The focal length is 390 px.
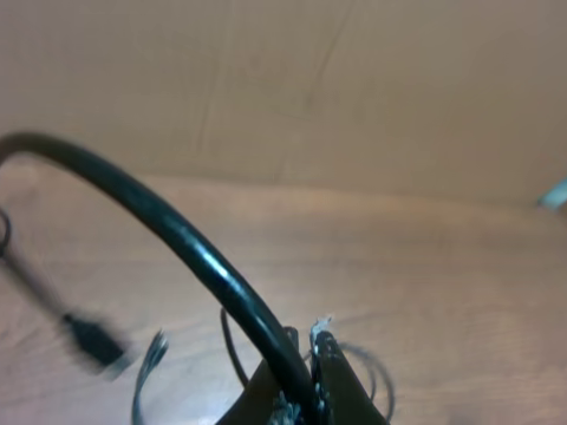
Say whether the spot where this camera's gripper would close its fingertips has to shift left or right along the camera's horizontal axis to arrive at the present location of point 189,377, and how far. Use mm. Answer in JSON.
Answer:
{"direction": "left", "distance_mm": 121}

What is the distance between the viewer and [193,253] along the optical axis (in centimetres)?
7.1

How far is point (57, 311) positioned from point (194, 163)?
29.0cm

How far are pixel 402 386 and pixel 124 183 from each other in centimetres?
57.5

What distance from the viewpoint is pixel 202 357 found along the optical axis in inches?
19.65

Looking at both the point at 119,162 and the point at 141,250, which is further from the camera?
the point at 119,162

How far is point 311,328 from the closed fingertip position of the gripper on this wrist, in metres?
0.475

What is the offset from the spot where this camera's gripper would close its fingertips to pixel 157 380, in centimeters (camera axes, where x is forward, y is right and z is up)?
(37.4, -15.6, -16.8)

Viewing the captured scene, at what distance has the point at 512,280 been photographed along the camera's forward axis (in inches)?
28.92

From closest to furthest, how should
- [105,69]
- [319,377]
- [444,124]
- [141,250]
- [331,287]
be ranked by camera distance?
[319,377]
[105,69]
[141,250]
[331,287]
[444,124]

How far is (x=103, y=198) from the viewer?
595mm

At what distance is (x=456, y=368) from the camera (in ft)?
1.922

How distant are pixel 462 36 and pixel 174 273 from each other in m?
0.526

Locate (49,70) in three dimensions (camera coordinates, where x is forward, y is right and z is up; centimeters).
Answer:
(48.8, -28.6, 17.4)

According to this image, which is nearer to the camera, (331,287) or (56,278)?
(56,278)

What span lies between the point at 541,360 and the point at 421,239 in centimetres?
29.6

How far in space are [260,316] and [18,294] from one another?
528 mm

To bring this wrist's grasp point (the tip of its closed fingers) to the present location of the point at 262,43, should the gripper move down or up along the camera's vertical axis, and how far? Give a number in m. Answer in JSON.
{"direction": "up", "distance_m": 0.251}

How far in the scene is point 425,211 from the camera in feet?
2.556

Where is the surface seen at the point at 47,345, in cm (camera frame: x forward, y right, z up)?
(46.3, -27.3, -15.4)

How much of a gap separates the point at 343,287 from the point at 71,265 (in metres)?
0.390

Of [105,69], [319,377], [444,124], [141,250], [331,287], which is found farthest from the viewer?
[444,124]

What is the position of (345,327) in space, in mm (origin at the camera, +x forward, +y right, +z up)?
(577, 95, -175)

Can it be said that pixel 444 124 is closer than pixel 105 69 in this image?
No

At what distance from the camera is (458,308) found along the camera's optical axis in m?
0.657

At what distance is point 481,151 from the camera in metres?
0.727

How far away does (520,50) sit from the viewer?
0.548 m
